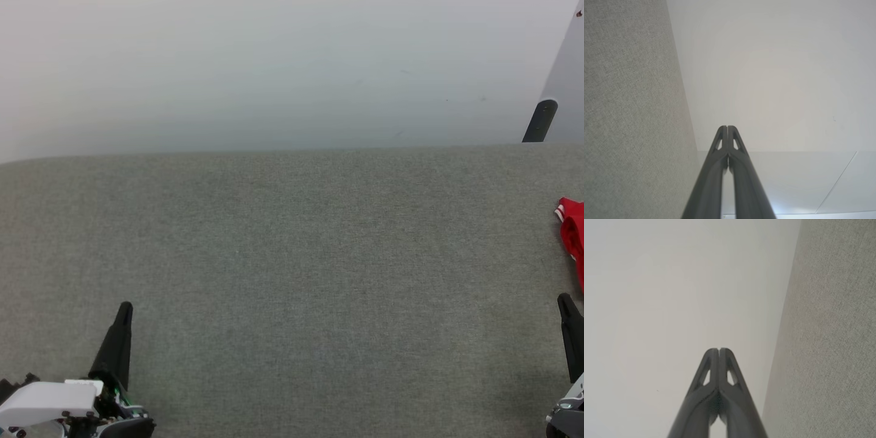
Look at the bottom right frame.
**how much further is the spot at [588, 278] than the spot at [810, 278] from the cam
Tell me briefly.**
About 26.2 centimeters.

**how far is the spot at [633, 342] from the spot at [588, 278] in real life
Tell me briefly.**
roughly 21.3 centimeters

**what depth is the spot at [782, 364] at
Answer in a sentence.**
I'd estimate 41.6 centimeters.

